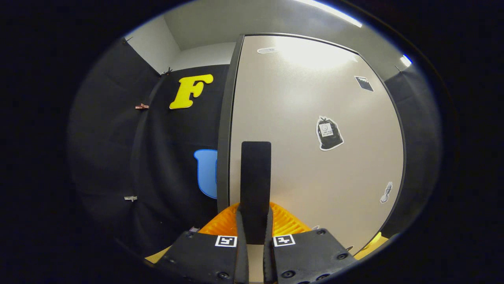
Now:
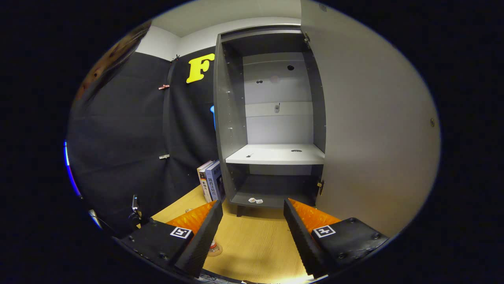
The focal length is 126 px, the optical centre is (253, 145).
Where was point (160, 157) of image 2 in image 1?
[125, 197]
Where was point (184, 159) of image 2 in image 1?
[156, 207]
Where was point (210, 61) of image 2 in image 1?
[205, 84]
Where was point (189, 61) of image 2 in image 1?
[181, 79]
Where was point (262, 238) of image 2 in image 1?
out of view
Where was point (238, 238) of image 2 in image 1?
out of view
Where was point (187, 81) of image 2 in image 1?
[171, 106]
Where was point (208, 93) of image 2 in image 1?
[194, 128]
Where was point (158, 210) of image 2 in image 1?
out of view
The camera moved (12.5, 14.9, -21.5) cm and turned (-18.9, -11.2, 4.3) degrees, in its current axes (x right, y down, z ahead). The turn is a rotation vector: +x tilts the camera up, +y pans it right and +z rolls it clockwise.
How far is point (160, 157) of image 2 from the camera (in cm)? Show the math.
In image 1: (125, 197)
Lens distortion: too large to triangulate
Depth by eye: about 88.9 cm
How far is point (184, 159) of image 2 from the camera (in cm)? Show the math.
In image 1: (156, 207)
Lens distortion: too large to triangulate
Depth by eye: about 101.1 cm
